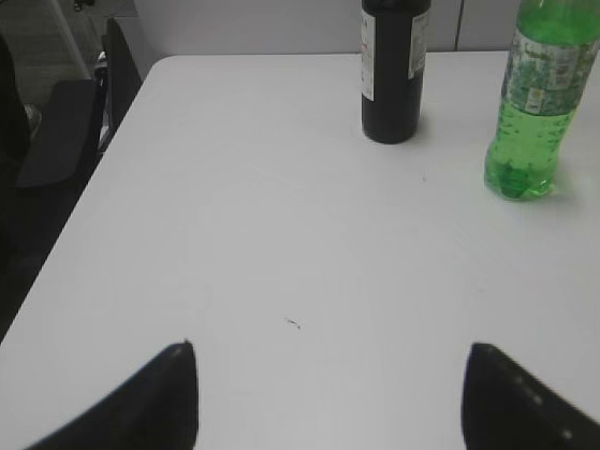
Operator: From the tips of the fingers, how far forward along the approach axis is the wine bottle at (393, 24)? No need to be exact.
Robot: Approximately 37 centimeters
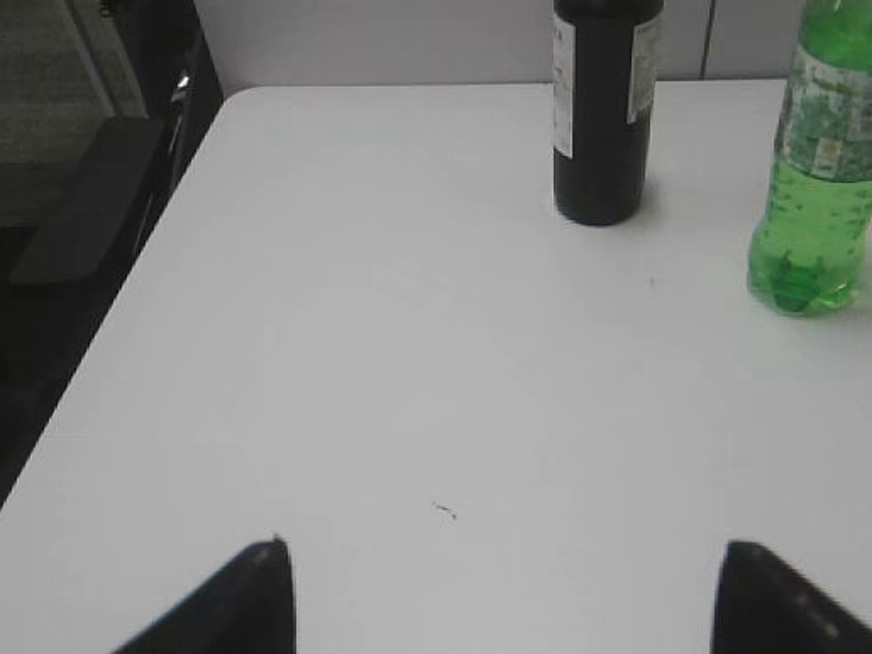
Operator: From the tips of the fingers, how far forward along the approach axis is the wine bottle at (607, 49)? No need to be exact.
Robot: Approximately 37 centimeters
